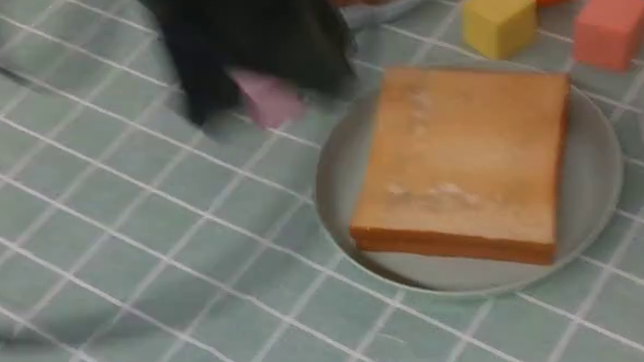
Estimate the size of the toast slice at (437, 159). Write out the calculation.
Actual span ≈ 11.1 cm
Edges: (369, 154), (560, 169)
Apparent span = √((560 - 369)² + (169 - 154)²) = 192 px
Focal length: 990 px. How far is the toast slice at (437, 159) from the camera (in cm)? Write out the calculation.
Distance from the camera = focal length · actual span / apparent span = 990 · 11.1 / 192 = 57.2 cm
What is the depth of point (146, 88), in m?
0.720
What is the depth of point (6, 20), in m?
0.791
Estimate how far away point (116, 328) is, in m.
0.599
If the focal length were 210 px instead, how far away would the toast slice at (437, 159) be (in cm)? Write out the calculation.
Distance from the camera = focal length · actual span / apparent span = 210 · 11.1 / 192 = 12.1 cm
